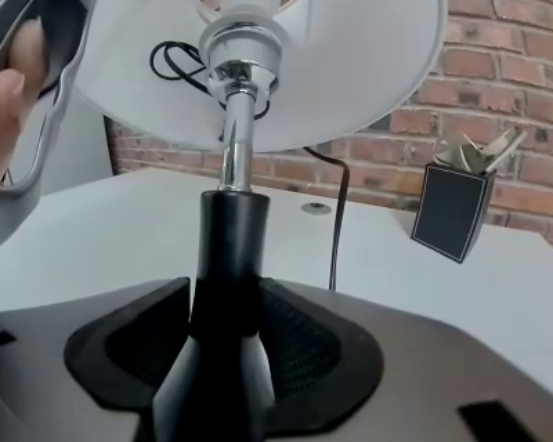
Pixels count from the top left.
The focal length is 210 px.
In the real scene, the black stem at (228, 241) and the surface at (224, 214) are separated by 1.3 centimeters, point to point.
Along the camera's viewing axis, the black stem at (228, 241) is 9.7 centimeters out.
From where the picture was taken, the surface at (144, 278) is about 22.9 centimeters away.
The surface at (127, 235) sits 30.7 centimeters from the camera.
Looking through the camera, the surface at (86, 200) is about 41.8 centimeters away.
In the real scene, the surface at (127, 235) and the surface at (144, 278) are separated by 12.9 centimeters, point to point.
